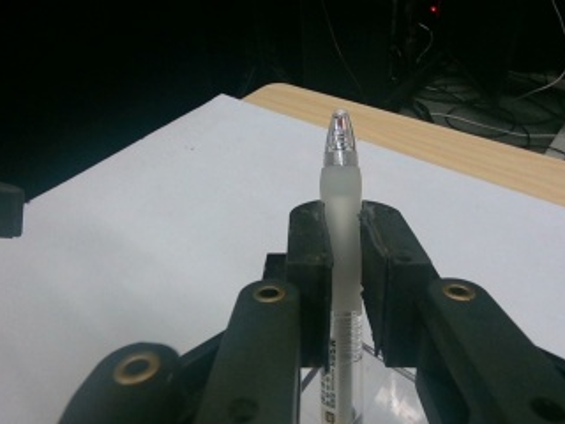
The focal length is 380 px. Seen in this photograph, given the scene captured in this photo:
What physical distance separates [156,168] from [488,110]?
1587 millimetres

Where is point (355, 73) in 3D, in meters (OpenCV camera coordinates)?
(0.278, -0.524, 1.432)

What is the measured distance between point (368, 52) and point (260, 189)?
1.217 metres

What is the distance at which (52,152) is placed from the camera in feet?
2.072

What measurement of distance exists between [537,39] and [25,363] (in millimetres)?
2044

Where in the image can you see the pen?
(341,204)

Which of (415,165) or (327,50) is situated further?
(327,50)

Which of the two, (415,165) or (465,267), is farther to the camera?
(415,165)

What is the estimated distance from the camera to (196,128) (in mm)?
426

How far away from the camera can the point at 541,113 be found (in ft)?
4.905

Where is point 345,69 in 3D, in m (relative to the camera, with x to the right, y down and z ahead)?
(0.236, -0.531, 1.416)

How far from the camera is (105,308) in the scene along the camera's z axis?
263 millimetres

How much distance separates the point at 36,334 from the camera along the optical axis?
0.833 ft

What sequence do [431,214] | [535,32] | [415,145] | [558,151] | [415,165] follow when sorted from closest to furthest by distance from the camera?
[431,214]
[415,165]
[415,145]
[558,151]
[535,32]

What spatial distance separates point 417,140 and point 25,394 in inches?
14.96

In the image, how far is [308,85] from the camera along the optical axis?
59.54 inches

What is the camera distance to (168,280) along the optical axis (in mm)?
275

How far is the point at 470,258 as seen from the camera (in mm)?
255
